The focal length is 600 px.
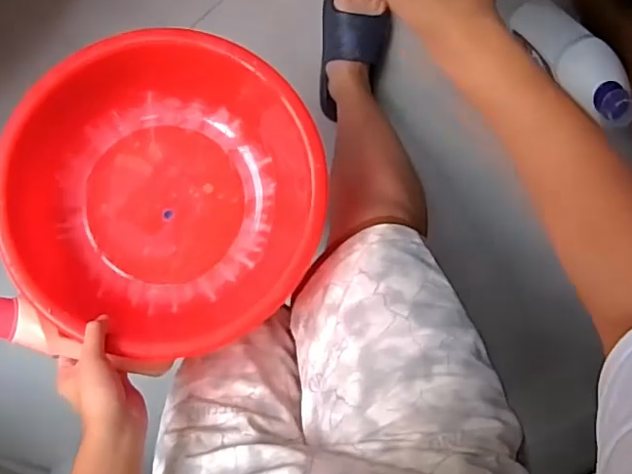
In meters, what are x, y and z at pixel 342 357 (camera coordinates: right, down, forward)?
(0.028, 0.125, 0.620)

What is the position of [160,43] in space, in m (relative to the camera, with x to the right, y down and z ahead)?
(-0.175, -0.224, 0.651)

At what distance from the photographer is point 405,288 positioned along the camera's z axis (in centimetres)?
64.2

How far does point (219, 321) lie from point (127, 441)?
8.03 inches

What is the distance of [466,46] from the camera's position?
15.72 inches

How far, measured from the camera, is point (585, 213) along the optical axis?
0.37 meters

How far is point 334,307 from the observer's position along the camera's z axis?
668 mm

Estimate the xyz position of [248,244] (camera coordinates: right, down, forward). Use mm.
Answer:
(-80, 9, 718)

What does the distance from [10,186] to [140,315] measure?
0.21 meters

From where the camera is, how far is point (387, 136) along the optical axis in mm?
917

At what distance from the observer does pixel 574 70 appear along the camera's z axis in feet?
2.88

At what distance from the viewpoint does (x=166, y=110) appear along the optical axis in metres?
0.73

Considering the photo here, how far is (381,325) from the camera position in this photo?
24.29 inches

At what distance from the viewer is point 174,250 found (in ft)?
2.33

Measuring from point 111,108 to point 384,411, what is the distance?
18.53 inches
